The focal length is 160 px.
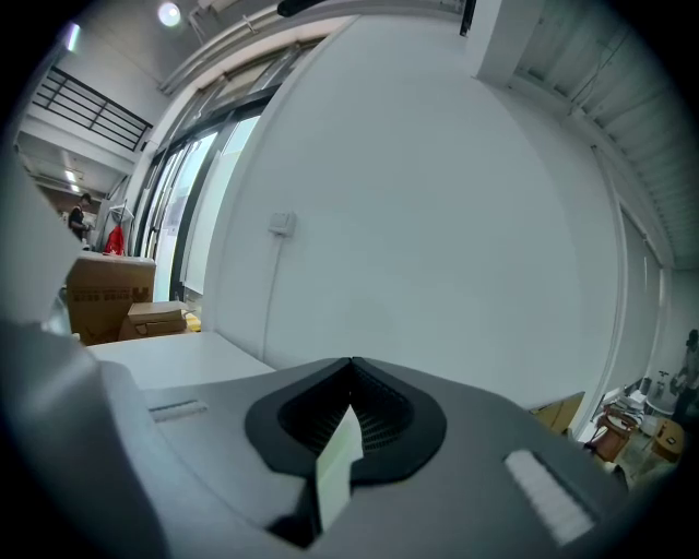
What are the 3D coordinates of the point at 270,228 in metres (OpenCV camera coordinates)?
(-0.294, -0.173, 0.547)

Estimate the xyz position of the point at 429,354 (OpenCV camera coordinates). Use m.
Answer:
(0.241, 0.241, 0.458)

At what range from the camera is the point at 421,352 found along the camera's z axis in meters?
0.463

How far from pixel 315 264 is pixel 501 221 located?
2.161 ft

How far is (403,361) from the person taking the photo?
1.538 feet

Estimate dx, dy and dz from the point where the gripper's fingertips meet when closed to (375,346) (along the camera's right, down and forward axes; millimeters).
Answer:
(79, 165, 381)

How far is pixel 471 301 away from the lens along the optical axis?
0.445m

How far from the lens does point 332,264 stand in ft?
1.733

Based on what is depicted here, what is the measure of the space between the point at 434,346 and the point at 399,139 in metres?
0.738

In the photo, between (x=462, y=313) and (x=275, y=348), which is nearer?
(x=462, y=313)

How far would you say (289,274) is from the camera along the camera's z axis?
1.816 ft

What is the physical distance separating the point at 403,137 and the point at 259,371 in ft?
3.219

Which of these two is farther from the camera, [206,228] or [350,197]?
[206,228]

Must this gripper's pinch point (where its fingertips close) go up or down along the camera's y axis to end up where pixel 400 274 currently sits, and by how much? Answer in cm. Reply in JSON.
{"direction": "up", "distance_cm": 5.9}

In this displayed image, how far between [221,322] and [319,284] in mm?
498

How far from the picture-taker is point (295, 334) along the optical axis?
537 millimetres

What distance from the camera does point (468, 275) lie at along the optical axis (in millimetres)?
451

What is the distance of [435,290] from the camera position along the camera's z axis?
0.468 m

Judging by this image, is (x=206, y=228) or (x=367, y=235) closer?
(x=367, y=235)

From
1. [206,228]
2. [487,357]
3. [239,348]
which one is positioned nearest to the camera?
[487,357]

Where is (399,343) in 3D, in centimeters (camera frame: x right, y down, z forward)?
(14.4, 20.5, 47.6)

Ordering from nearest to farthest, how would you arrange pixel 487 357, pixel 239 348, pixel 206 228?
pixel 487 357, pixel 239 348, pixel 206 228

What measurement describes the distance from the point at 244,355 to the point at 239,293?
243 mm

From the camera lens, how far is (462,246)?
18.00 inches

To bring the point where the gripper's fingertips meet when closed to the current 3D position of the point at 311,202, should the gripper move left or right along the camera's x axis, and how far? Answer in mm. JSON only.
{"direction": "left", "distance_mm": 136}

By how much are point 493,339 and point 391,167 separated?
0.673m

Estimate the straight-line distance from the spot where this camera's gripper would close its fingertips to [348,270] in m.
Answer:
0.418
